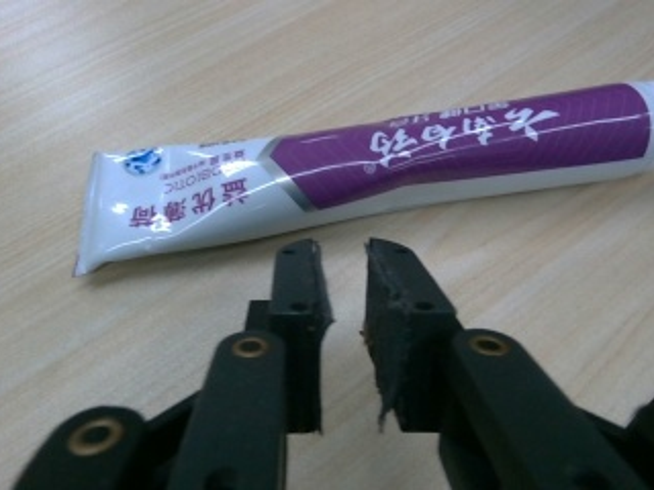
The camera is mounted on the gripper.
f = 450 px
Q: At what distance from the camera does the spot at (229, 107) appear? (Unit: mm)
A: 176 millimeters.
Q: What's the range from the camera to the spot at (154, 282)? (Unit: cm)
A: About 14.0 centimeters from the camera.
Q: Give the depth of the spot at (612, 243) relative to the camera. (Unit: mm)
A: Roughly 147 millimeters from the viewpoint.
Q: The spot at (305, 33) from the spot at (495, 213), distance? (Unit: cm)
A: That's roughly 11.5 centimeters.
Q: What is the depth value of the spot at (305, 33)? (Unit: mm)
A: Approximately 197 millimeters.
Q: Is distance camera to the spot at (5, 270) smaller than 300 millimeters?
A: Yes
